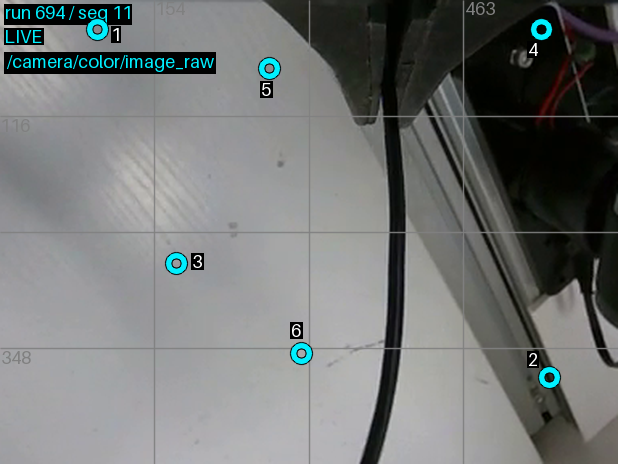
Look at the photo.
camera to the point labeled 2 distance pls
roughly 50.6 centimetres

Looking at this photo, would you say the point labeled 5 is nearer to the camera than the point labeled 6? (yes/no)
yes

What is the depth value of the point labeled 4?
roughly 33.2 centimetres

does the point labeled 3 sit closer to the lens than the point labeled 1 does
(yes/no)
no

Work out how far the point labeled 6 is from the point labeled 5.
roughly 16.9 centimetres

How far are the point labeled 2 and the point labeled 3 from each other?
roughly 33.9 centimetres

